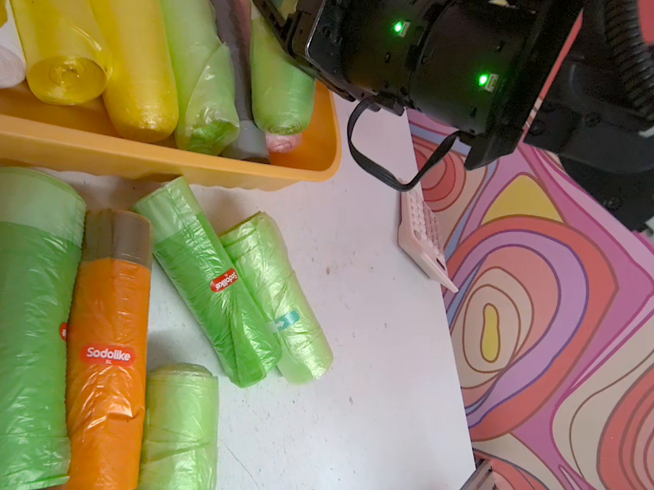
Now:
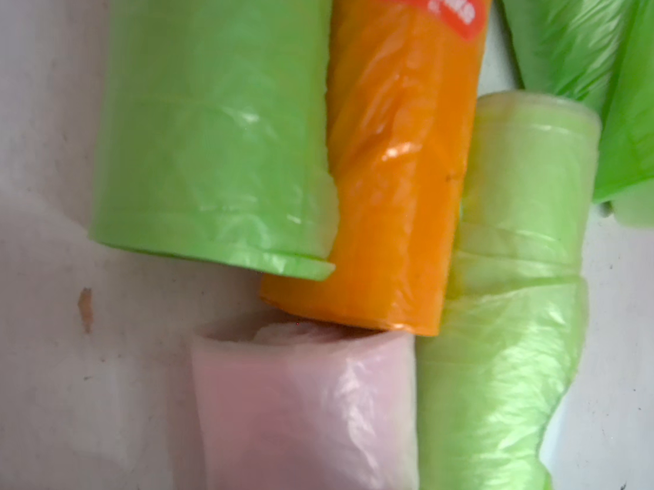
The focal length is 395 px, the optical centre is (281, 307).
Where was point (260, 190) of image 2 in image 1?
[28, 459]
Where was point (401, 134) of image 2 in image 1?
[96, 416]
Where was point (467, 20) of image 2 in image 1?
[127, 359]
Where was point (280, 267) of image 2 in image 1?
[41, 485]
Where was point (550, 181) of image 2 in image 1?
[183, 407]
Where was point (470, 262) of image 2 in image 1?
[151, 445]
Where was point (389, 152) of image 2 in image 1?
[90, 425]
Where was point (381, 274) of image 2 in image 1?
[92, 474]
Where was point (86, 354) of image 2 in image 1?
out of view
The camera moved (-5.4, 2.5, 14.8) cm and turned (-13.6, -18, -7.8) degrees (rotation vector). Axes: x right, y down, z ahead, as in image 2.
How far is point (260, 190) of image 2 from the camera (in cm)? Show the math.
Same point in image 1: (28, 459)
Lens distortion: small, but non-square pixels can throw off triangulation
Depth by eye ≈ 6.8 cm
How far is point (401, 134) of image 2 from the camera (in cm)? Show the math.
Same point in image 1: (96, 416)
Lens distortion: small, but non-square pixels can throw off triangulation
Depth by eye ≈ 8.1 cm
